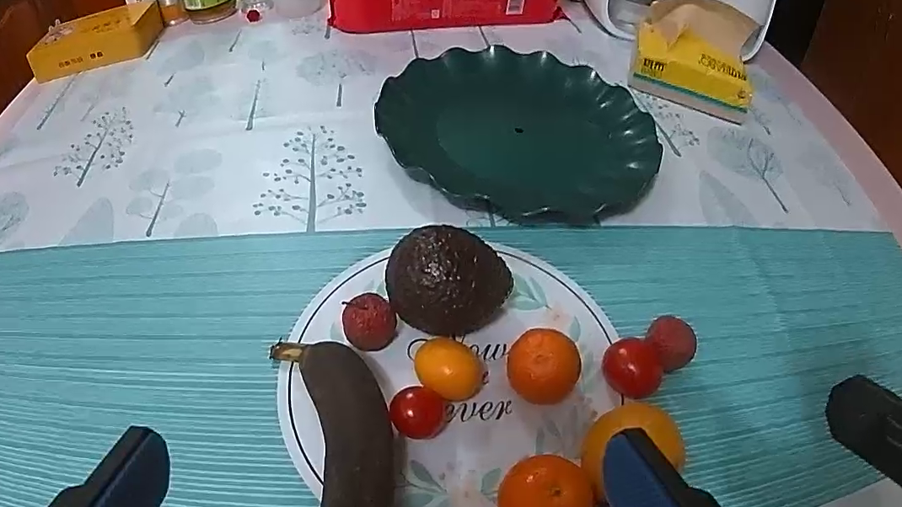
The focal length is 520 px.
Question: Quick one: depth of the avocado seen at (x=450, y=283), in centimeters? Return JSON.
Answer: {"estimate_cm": 26.9}

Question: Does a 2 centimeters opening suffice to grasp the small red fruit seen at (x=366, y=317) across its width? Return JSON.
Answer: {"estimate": false}

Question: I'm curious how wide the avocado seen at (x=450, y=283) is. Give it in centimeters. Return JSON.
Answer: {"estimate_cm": 6.7}

